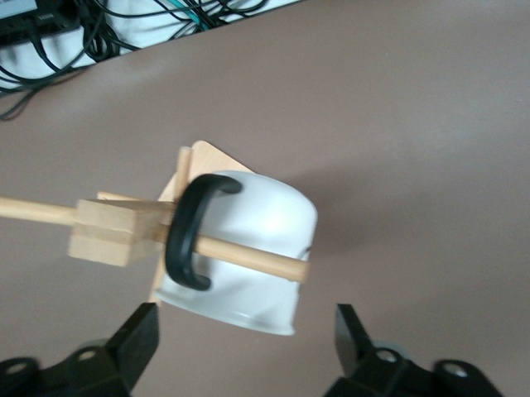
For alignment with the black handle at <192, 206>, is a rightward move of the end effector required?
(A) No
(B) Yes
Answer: (A)
